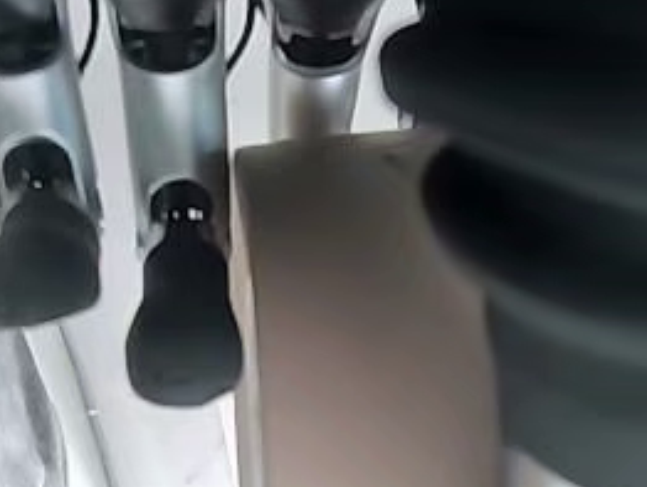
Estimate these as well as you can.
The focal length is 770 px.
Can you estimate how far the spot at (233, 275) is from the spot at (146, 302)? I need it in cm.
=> 1.8 cm
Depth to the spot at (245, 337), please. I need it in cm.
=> 11.0 cm
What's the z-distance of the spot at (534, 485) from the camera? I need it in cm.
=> 7.3 cm
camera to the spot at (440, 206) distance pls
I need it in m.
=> 0.074 m
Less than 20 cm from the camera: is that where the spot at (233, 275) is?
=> yes
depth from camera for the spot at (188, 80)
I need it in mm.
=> 124 mm
